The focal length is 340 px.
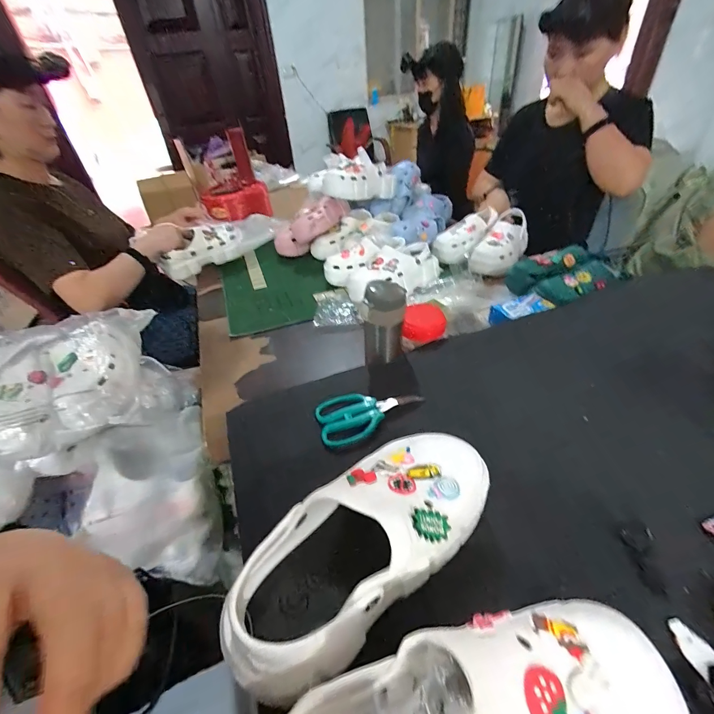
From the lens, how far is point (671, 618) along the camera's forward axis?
0.277 m

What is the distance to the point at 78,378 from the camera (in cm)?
56.8

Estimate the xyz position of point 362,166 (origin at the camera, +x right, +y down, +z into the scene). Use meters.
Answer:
(0.018, -0.581, 1.042)

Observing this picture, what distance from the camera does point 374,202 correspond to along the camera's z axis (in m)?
1.202

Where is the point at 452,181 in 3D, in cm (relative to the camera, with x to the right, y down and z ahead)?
(52.5, -96.8, 188.7)

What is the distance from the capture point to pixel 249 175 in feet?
5.645

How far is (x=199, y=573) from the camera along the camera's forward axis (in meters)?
0.686

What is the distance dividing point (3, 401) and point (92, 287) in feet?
1.627

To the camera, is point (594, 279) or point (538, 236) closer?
point (594, 279)

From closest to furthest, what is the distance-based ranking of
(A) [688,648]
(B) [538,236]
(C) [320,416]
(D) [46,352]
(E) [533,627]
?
(E) [533,627] → (A) [688,648] → (C) [320,416] → (D) [46,352] → (B) [538,236]

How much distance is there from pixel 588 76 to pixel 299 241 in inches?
35.78

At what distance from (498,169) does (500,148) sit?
6.4 centimetres

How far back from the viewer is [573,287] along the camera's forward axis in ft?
2.368

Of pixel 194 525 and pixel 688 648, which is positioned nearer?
pixel 688 648

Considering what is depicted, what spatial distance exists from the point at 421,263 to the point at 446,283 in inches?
3.17

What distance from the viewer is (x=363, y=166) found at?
3.421 feet

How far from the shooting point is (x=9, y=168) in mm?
927

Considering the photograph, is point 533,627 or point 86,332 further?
point 86,332

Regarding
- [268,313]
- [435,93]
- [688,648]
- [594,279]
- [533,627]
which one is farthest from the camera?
[435,93]

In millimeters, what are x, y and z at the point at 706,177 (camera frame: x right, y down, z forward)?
(1618, -831, 1584)

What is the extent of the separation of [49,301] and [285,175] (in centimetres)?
148.9

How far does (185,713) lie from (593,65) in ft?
4.933

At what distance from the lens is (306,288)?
101.1 centimetres
